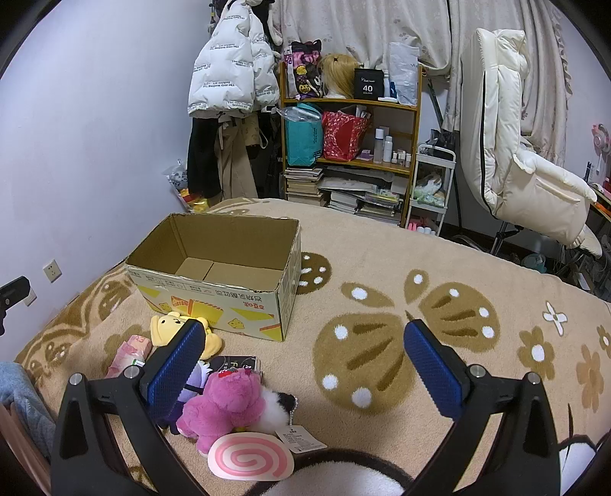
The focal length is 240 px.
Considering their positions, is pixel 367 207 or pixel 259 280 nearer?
pixel 259 280

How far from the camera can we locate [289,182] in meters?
1.266

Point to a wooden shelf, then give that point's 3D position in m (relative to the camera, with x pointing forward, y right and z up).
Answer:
(364, 163), at (1.100, 0.299, 0.449)

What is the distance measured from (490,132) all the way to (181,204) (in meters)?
1.617

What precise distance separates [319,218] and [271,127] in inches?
37.49

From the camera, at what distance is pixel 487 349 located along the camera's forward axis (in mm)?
266

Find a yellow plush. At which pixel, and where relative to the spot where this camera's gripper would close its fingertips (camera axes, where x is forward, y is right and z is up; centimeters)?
(167, 324), offset (14.8, -19.2, -6.4)

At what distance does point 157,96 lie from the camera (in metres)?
0.895

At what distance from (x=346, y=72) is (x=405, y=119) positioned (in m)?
0.428

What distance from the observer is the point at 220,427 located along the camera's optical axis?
17.6 cm

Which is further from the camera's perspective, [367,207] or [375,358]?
[367,207]

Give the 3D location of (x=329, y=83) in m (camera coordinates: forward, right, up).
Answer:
(0.977, 0.127, 0.872)

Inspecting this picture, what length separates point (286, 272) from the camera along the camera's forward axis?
0.278 meters

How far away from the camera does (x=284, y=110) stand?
1029mm

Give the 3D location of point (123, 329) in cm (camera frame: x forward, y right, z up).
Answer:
(30.2, -31.3, -13.3)

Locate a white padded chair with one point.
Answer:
(515,160)

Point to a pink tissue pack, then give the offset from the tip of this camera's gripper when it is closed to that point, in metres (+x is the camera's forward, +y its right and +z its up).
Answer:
(127, 352), offset (0.120, -0.260, -0.109)

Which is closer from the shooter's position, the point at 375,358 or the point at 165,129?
the point at 375,358

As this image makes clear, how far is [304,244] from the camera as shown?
50.6 centimetres

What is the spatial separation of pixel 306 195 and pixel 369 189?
13.63 inches

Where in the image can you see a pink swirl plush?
(250, 458)

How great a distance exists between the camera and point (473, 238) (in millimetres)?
1228
